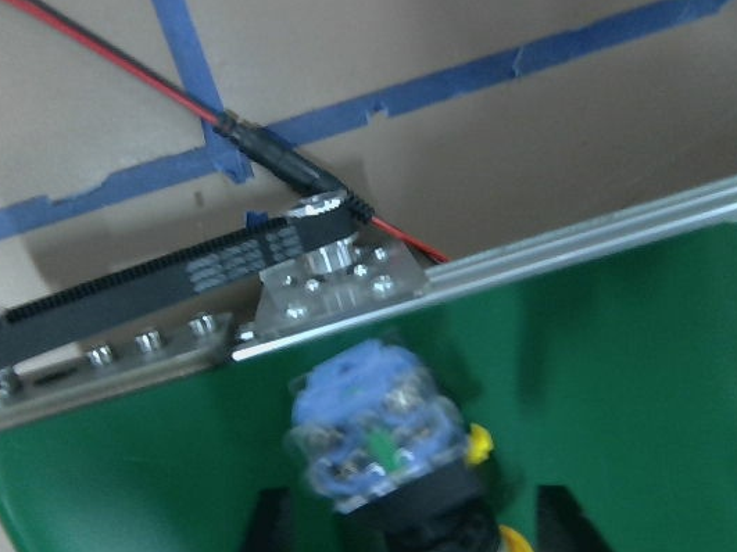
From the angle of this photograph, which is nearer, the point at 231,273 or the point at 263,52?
the point at 231,273

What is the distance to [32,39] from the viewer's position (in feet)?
0.672

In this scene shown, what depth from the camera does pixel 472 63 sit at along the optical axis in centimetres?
22.2

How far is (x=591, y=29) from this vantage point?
0.223m

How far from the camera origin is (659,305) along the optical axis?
172 millimetres

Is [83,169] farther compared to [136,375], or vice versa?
[83,169]

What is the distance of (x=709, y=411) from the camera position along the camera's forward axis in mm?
182

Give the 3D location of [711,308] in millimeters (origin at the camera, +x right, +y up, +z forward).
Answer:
(92, -9, 174)

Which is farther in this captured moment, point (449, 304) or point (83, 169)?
point (83, 169)

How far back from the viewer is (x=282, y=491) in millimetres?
172

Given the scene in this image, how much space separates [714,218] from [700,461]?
0.234ft

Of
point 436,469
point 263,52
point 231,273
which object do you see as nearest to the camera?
point 436,469

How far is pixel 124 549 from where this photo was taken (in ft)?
0.569

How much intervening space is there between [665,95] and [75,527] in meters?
0.236

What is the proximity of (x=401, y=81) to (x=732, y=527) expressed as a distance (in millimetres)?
175

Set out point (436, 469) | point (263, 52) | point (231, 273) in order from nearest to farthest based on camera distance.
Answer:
point (436, 469)
point (231, 273)
point (263, 52)

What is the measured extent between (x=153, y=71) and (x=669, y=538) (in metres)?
0.218

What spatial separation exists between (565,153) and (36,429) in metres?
0.190

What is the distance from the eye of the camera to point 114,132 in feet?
0.705

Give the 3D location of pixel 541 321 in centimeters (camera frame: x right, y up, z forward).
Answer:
(4.5, -1.2, 16.9)

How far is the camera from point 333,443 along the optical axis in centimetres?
15.8

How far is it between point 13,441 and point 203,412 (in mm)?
49

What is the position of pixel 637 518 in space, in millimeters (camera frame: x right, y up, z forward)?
(79, -71, 189)
